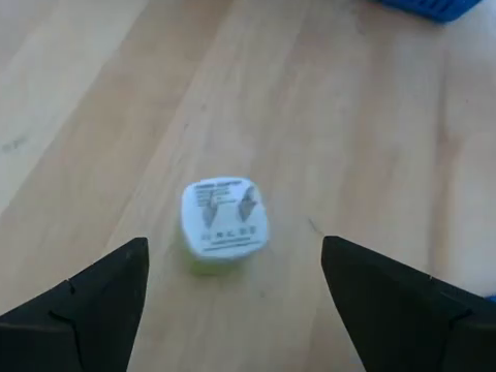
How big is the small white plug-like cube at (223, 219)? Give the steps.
Actual size ≈ 3.3 cm
Opposite edges: (213, 178), (233, 260)
Apparent size = √((233 − 213)² + (260 − 178)²) = 84 px
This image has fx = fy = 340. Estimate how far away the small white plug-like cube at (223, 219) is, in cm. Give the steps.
Depth = focal length × actual size / apparent size = 340 × 3.3 / 84 = 13.4 cm
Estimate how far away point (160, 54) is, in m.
0.199
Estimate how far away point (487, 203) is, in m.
0.183
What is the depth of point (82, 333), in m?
0.062
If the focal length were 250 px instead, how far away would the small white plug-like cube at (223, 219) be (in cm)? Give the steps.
Depth = focal length × actual size / apparent size = 250 × 3.3 / 84 = 9.8 cm
